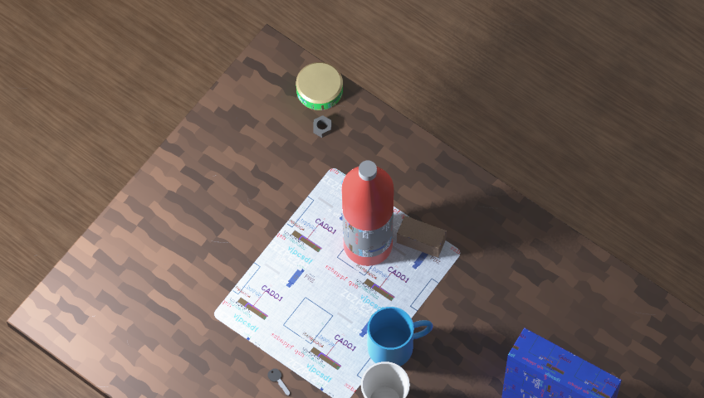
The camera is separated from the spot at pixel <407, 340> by 13.6ft.
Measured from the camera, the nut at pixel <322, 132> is 14.1ft away.
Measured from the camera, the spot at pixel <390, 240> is 13.7ft away.
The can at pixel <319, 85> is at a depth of 14.2ft.
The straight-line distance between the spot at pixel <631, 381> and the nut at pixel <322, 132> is 2.3ft.
